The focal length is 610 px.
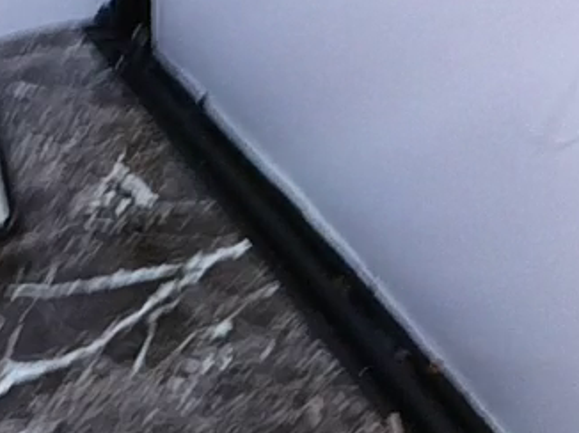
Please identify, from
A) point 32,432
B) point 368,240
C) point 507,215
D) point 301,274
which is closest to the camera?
point 32,432

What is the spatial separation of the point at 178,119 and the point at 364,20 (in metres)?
0.153

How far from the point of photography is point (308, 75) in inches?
13.67

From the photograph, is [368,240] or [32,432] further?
[368,240]

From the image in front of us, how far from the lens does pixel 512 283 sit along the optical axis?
0.252 meters

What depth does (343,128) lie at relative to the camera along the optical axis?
13.05 inches

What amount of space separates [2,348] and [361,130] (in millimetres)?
208

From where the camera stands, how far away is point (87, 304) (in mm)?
261

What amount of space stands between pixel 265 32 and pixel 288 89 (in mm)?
42

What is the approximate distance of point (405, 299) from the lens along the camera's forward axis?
316 millimetres

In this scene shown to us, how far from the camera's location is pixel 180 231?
0.303 meters

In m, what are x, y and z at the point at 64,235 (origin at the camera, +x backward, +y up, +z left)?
(-0.291, -0.009, 0.113)

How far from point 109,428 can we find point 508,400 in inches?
7.01

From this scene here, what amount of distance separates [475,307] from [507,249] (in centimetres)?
3.7

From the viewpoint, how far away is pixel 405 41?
0.272 m

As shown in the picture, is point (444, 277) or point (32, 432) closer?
point (32, 432)

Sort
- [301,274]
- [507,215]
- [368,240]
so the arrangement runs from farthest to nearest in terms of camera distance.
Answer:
[368,240] → [301,274] → [507,215]

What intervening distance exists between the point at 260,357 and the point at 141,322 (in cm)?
5.5

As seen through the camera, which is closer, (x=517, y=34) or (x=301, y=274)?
(x=517, y=34)

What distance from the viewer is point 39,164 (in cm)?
33.0

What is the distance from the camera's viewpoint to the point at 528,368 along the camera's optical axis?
0.250 meters

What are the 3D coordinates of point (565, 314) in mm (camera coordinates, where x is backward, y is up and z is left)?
(-228, -38, -113)

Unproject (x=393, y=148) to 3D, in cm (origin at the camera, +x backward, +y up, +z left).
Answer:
(-30.1, 3.4, -5.2)
